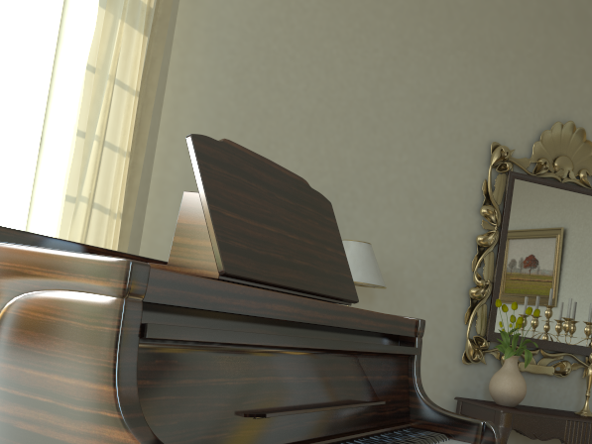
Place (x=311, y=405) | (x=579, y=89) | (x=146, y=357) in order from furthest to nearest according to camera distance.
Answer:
(x=579, y=89) > (x=311, y=405) > (x=146, y=357)

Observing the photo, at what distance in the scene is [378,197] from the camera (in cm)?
517

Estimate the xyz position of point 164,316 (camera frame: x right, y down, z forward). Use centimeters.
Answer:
(-20, 14, 131)

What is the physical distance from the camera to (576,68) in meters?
5.73

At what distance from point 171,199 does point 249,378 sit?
327 cm

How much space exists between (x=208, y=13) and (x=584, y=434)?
124 inches

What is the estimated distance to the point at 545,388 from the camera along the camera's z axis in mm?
5548

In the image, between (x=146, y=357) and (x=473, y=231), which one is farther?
(x=473, y=231)

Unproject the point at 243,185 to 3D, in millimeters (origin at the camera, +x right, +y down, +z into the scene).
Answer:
(-103, -70, 1711)

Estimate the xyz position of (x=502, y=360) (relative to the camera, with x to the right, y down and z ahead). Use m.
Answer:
(1.26, 0.84, 5.39)

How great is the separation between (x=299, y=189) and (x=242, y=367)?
2.07 ft

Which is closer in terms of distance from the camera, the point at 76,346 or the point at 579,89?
the point at 76,346

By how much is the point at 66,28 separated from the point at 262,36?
44.1 inches

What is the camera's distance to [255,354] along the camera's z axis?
5.05 ft

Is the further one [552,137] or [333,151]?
[552,137]

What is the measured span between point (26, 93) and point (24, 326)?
10.6 ft

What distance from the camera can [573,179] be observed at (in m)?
5.63

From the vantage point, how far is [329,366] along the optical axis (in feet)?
6.15

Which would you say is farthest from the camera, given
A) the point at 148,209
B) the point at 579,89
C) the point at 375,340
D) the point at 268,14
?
the point at 579,89

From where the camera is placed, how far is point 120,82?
4054 millimetres

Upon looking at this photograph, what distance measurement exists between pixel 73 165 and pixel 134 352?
278cm

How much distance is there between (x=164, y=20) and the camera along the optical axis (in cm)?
432

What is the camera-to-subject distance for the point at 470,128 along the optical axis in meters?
5.42
